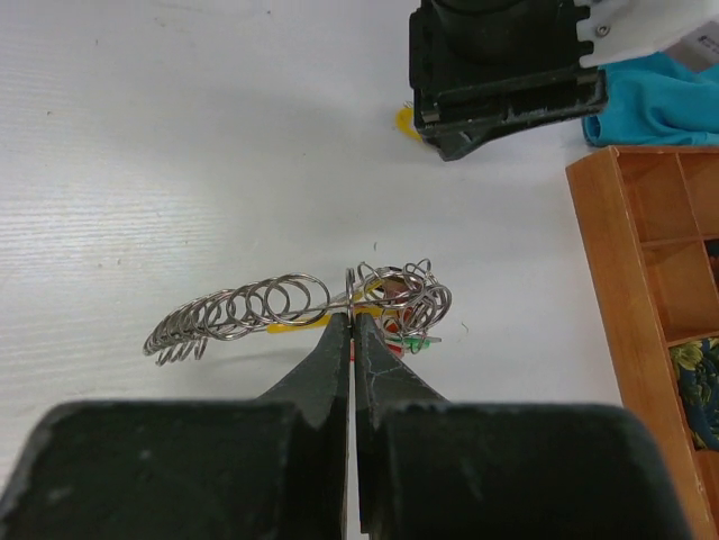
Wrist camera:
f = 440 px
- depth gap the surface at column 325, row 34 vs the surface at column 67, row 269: 9.3 centimeters.
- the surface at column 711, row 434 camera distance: 33.0 centimeters.
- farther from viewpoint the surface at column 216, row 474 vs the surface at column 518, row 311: The surface at column 518, row 311.
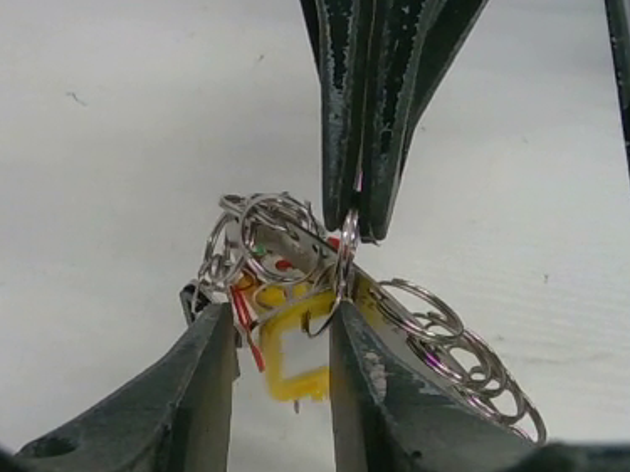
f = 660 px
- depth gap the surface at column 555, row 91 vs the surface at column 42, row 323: 8.0 centimeters.
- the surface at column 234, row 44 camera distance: 40.1 centimeters.
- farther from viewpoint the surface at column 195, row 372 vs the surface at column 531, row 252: The surface at column 531, row 252.
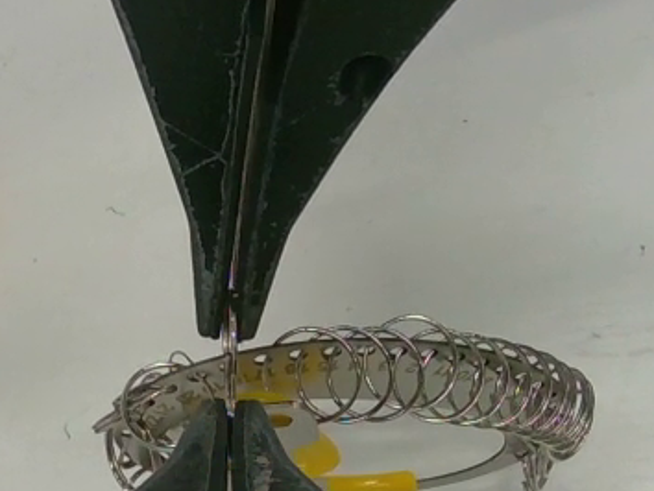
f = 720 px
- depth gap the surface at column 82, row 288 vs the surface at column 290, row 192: 26.2 centimeters.
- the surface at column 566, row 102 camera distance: 34.2 centimeters.
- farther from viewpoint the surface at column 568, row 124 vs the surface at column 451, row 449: The surface at column 568, row 124.
